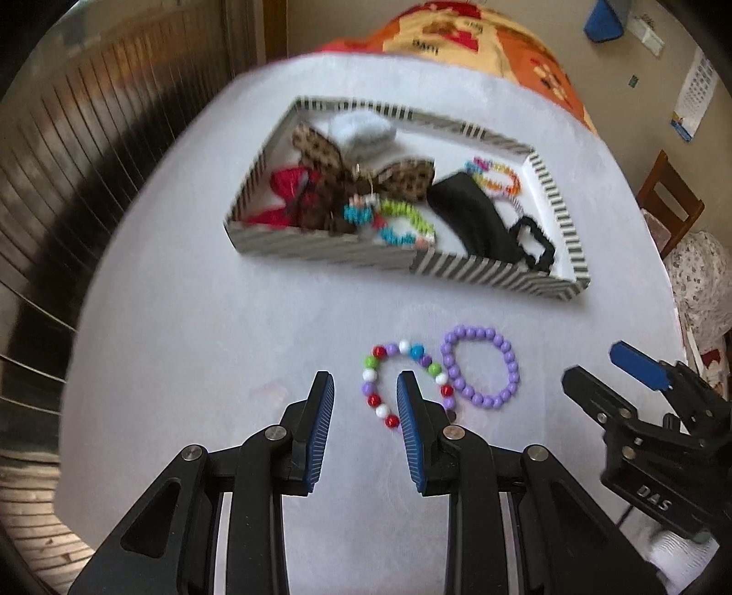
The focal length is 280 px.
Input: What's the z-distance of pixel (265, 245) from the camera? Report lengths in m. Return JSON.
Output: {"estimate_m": 0.207}
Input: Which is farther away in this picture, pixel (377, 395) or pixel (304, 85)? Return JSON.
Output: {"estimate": "pixel (304, 85)"}
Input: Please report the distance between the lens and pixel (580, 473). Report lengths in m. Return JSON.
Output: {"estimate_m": 0.172}
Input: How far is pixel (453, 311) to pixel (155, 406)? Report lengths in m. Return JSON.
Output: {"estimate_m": 0.249}
